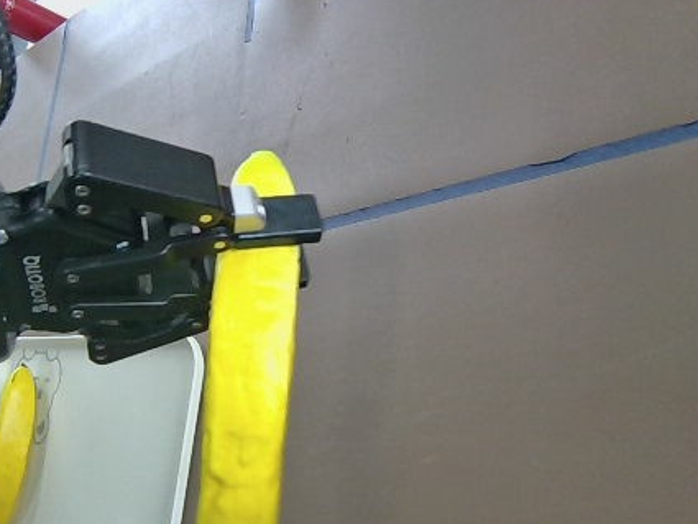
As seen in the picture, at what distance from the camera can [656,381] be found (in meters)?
0.383

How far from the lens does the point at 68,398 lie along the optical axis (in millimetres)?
757

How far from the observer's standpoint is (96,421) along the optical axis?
2.340 feet

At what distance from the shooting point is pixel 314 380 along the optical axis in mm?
539

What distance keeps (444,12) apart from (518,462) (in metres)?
0.313

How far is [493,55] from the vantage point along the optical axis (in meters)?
0.502

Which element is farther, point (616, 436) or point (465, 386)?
point (465, 386)

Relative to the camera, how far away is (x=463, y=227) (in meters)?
0.484

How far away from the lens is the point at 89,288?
297 mm

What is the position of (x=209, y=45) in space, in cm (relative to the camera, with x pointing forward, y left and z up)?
(75.0, 14.0, 21.7)

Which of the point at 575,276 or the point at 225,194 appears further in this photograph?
the point at 575,276

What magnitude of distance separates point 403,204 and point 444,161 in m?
0.041

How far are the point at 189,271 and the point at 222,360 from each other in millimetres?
40

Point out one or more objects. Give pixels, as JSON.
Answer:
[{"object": "banana", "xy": [248, 408]}]

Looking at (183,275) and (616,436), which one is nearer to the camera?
(183,275)

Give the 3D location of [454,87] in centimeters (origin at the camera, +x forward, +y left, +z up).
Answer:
(51.9, -7.2, 11.9)

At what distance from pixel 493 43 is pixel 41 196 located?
1.081ft

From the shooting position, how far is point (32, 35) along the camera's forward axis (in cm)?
122.6
